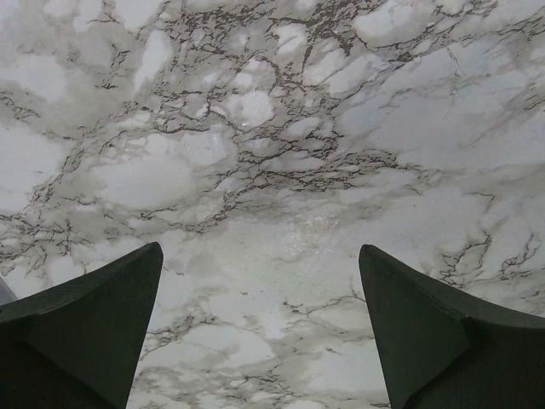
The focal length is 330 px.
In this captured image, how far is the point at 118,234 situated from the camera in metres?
0.27

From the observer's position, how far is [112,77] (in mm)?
220

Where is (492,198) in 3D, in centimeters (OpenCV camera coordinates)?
(13.2, -0.6, 20.1)

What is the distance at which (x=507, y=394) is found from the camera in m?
0.06

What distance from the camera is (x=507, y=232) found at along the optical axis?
20.6 cm

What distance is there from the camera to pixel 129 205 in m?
0.26

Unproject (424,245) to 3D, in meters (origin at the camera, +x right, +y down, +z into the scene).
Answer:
(0.099, 0.025, 0.220)

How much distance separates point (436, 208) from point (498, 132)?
0.05m

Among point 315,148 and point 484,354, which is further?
point 315,148

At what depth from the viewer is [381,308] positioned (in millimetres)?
120

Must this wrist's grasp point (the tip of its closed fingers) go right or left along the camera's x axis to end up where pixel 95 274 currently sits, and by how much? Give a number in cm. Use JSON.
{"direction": "left", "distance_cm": 5.0}

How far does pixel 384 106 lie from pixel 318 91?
0.04m

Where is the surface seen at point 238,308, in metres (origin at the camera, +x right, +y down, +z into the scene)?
(-0.030, 0.081, 0.270)

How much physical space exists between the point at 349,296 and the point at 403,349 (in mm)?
148

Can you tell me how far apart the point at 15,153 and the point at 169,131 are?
0.447ft

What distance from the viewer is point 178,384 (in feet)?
1.04

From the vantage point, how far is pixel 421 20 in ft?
0.58

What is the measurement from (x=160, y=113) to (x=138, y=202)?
0.232ft

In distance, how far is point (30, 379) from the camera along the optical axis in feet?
0.23

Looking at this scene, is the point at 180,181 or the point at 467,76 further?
the point at 180,181

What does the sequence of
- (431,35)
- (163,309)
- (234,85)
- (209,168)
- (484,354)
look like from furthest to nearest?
(163,309) > (209,168) > (234,85) > (431,35) > (484,354)

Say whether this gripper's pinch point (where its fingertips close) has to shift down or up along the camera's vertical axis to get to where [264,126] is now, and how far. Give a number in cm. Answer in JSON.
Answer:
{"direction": "up", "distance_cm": 7.1}

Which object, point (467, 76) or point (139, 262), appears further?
point (467, 76)

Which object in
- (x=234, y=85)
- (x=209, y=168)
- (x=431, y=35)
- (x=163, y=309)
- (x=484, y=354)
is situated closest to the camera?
(x=484, y=354)

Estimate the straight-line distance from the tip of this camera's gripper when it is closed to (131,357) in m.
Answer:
0.06

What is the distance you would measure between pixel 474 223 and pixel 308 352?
0.16 meters

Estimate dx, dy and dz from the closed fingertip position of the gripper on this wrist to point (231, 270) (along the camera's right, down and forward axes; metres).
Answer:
(-0.027, 0.029, 0.109)
